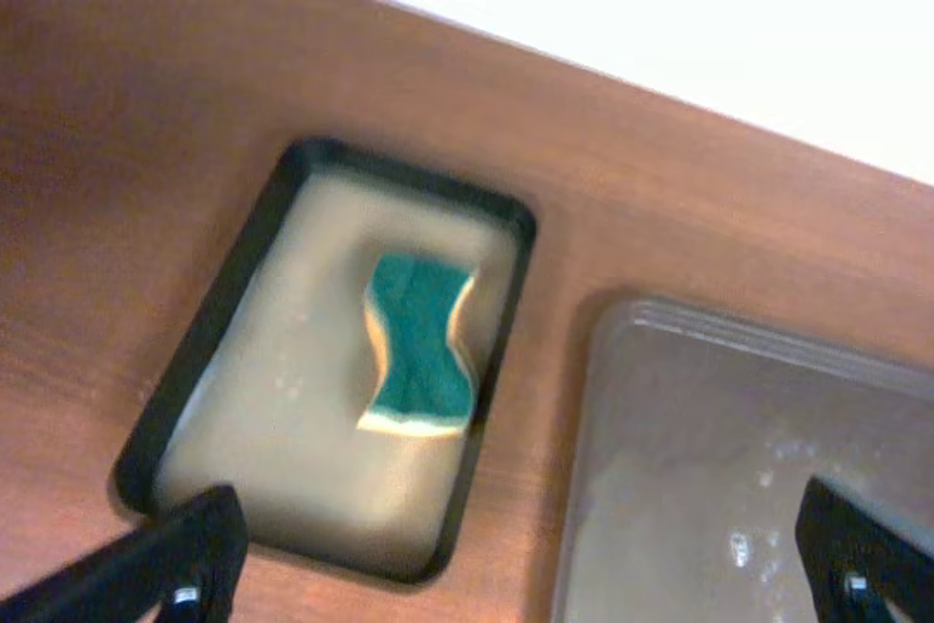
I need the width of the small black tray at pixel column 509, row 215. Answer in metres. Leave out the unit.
0.192

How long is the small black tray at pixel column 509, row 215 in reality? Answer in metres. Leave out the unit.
0.276

